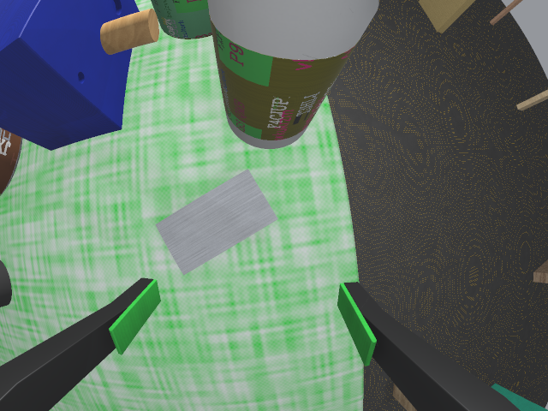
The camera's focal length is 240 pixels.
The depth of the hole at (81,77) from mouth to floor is 0.4 cm.
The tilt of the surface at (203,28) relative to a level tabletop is 90°.
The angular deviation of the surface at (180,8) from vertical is 0°.
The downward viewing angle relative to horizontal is 82°.
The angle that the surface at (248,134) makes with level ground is 89°.
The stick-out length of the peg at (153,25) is 3.2 cm.
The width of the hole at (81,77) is 0.6 cm.
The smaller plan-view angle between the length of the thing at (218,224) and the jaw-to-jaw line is 31°.
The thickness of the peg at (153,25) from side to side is 2.3 cm.
